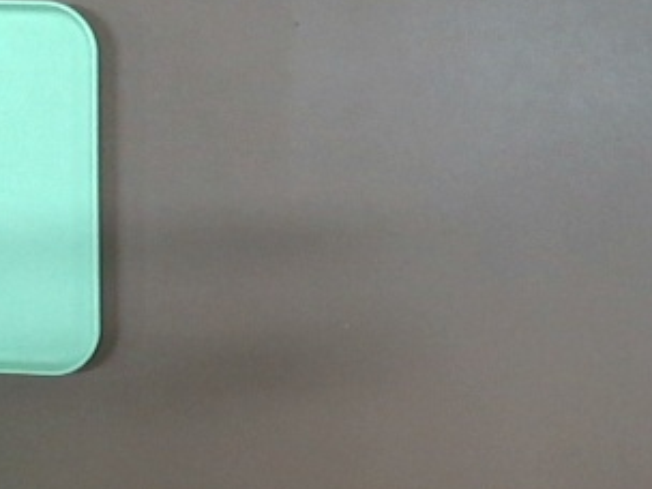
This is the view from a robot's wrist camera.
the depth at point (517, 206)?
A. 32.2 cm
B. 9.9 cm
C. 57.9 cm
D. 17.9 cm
C
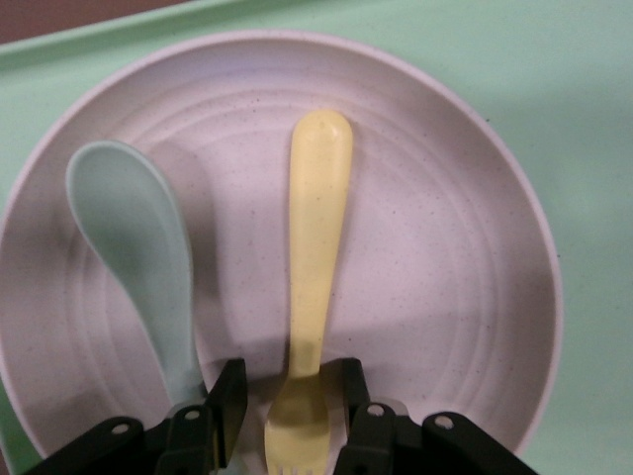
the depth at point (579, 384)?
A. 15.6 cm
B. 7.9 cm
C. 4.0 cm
A
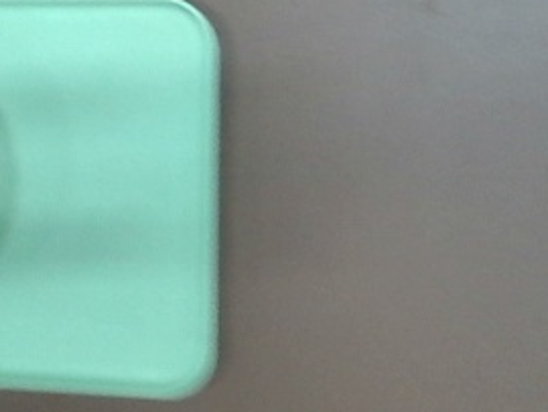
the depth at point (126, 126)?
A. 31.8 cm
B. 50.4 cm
B
